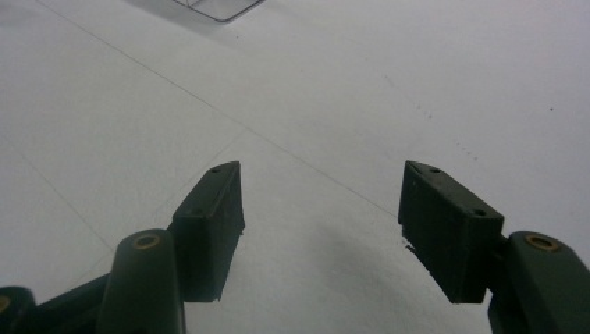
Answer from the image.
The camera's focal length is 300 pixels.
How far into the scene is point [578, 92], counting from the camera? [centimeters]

18.9 centimeters

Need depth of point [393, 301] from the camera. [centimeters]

12.4 centimeters

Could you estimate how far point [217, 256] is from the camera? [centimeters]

7.4 centimeters

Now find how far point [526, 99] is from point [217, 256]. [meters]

0.208 meters

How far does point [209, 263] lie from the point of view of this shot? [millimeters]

71 millimeters

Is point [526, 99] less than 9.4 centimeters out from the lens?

No

